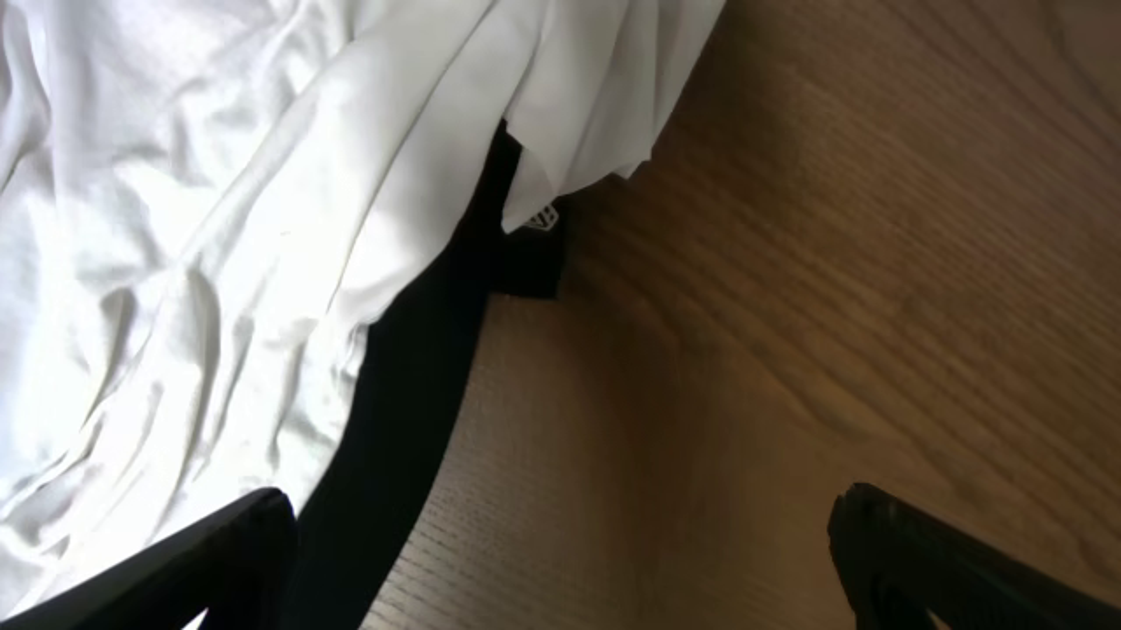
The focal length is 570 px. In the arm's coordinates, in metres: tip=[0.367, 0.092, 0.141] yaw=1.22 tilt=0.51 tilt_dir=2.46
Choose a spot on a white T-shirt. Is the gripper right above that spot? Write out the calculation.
White T-shirt: pixel (209, 263)
Going straight down, the gripper lands at: (499, 403)
Gap right in the image ≈ -0.105 m
Gap up in the image ≈ 0.053 m
Image right, in the arm's axes = (cos(yaw), sin(yaw)) = (cos(1.22), sin(1.22)) = (0.344, 0.939)
Image up, in the arm's axes = (-sin(yaw), cos(yaw)) = (-0.939, 0.344)
Move = gap right × image right + gap up × image up = -0.105 × (0.344, 0.939) + 0.053 × (-0.939, 0.344) = (-0.086, -0.080) m
New position = tip + move = (0.367, 0.092) + (-0.086, -0.080) = (0.281, 0.012) m
Distance to move = √((-0.086)² + (-0.080)²) = 0.117 m
Lined up (within 0.02 m)? 0.117 ≥ 0.02, so no
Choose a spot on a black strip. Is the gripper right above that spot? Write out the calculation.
Black strip: pixel (421, 403)
Going straight down, the gripper lands at: (499, 403)
Gap right in the image ≈ -0.033 m
Gap up in the image ≈ 0.000 m
Image right, in the arm's axes = (cos(yaw), sin(yaw)) = (cos(1.22), sin(1.22)) = (0.344, 0.939)
Image up, in the arm's axes = (-sin(yaw), cos(yaw)) = (-0.939, 0.344)
Move = gap right × image right + gap up × image up = -0.033 × (0.344, 0.939) + 0.000 × (-0.939, 0.344) = (-0.011, -0.031) m
New position = tip + move = (0.367, 0.092) + (-0.011, -0.031) = (0.356, 0.061) m
Distance to move = √((-0.011)² + (-0.031)²) = 0.033 m
Lined up (within 0.02 m)? 0.033 ≥ 0.02, so no
